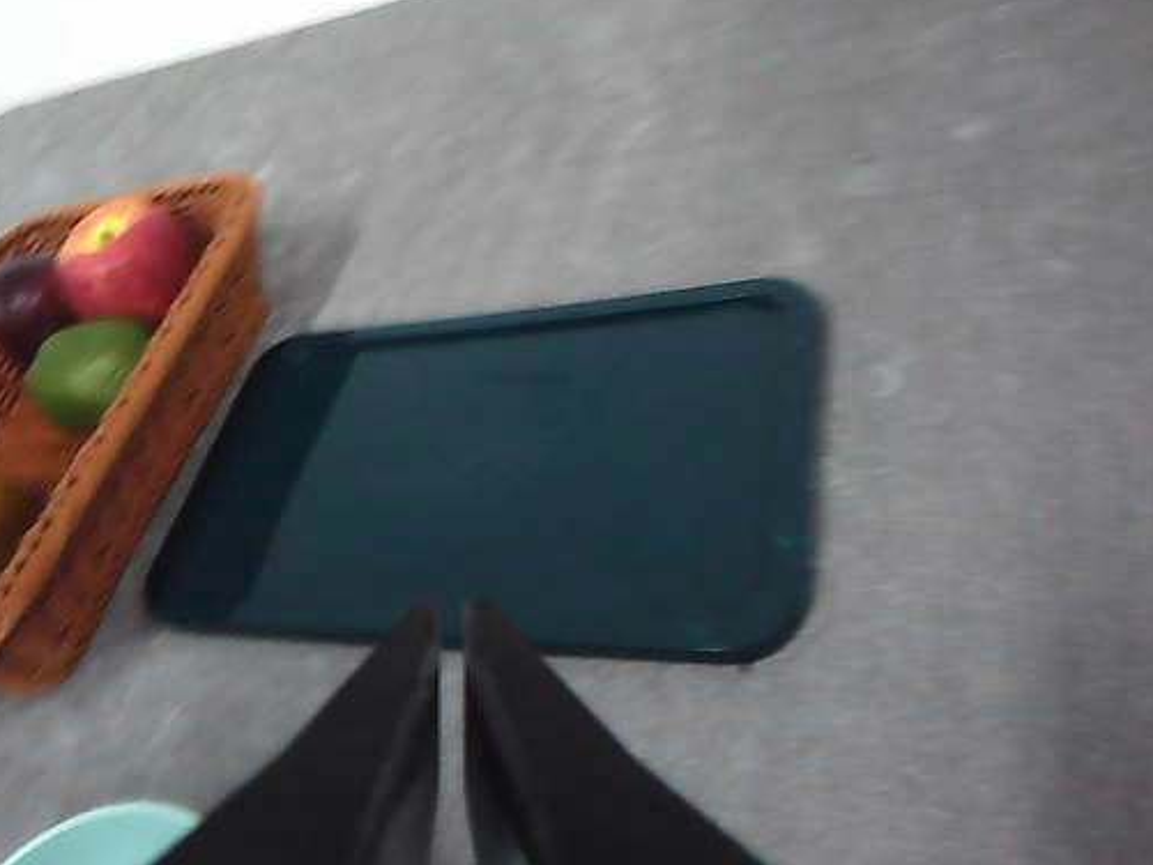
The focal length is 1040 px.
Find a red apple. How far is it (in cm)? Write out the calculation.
Position in the image: (130, 256)
Opposite edges: (91, 318), (157, 207)
Apparent size = sqrt((157 - 91)^2 + (318 - 207)^2) = 129 px
True size ≈ 6.4 cm
Distance = focal length * true size / apparent size = 1040 * 6.4 / 129 = 51.6 cm
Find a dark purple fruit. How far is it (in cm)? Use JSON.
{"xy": [21, 302], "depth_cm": 52.7}
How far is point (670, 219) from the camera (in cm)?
46.5
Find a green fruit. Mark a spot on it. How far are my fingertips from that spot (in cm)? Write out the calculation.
Where the fingertips would meet: at (455, 635), depth ≈ 12.3 cm
Green fruit: at (84, 364), depth ≈ 47.3 cm
Forward = object depth - fingertip depth = 47.3 - 12.3 = 35.0 cm
Right of the fingertips ≈ -16.6 cm
Down from the fingertips ≈ -3.9 cm
Straight-line distance = sqrt(forward^2 + right^2 + down^2) = sqrt(35.0^2 + (-16.6)^2 + (-3.9)^2) = 38.9 cm
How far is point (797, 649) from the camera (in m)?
0.309
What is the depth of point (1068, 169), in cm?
39.1
